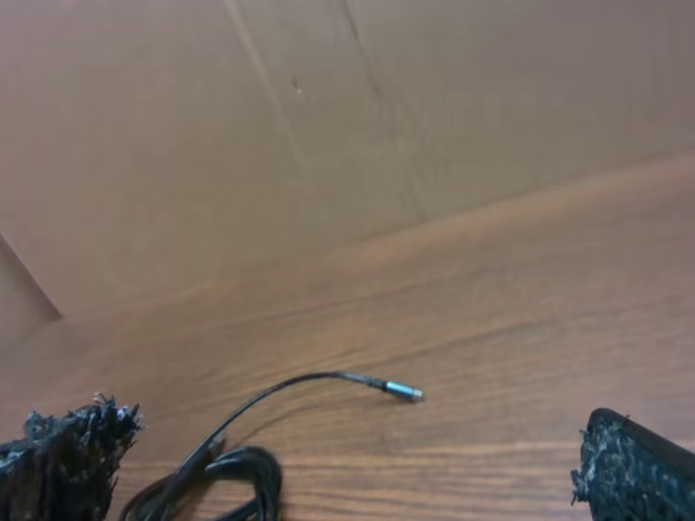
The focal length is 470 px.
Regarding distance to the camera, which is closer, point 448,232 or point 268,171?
point 448,232

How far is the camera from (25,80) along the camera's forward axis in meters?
0.731

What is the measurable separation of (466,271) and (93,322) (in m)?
0.730

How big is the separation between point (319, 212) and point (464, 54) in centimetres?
28.8

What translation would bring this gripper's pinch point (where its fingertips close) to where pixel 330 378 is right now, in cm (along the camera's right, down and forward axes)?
(-1.7, 7.4, 33.7)

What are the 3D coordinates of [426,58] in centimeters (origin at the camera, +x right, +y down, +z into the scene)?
(9.3, -23.8, 54.9)

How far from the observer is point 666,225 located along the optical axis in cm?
41.4

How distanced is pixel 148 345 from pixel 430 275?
42.5cm

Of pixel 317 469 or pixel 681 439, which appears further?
pixel 317 469

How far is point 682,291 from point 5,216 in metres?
1.065

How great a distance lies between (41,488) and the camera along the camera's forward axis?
70mm

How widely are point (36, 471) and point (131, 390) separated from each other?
569 millimetres

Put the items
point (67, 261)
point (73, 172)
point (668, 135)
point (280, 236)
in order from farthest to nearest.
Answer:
point (67, 261) > point (73, 172) > point (280, 236) > point (668, 135)

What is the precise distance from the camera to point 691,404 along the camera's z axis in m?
0.264

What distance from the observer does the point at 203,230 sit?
0.771m

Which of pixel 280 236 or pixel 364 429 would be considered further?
pixel 280 236

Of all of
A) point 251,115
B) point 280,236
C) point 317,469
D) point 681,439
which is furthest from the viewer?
point 280,236

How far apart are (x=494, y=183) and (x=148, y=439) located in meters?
0.492

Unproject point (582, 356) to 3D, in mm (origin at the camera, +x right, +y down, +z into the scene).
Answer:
(166, 68, 328)

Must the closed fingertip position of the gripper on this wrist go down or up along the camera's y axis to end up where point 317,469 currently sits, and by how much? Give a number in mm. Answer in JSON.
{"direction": "down", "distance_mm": 118}

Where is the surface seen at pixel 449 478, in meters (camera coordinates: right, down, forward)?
(0.064, 0.136, 0.291)

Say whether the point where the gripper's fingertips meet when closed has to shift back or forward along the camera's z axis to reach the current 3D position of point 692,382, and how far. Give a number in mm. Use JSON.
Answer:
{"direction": "forward", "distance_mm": 180}

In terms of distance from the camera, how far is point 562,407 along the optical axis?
0.300m

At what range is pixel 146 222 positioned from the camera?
0.798 meters

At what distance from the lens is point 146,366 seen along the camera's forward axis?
619 mm

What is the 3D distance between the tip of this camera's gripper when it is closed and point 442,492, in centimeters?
22.5

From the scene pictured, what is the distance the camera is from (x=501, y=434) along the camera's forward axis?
30.2 centimetres
